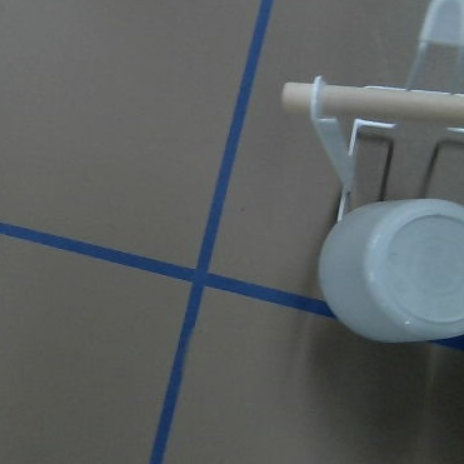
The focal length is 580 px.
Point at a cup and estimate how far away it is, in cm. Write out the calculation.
Location: (412, 269)
Edges: (406, 200), (417, 341)
Size in pixels = sqrt((417 - 406)^2 + (341 - 200)^2) = 141 px
True size ≈ 5.8 cm
Depth = focal length * true size / size in pixels = 580 * 5.8 / 141 = 23.9 cm
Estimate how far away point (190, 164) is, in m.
0.452
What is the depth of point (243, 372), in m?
0.408
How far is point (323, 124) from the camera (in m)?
0.266
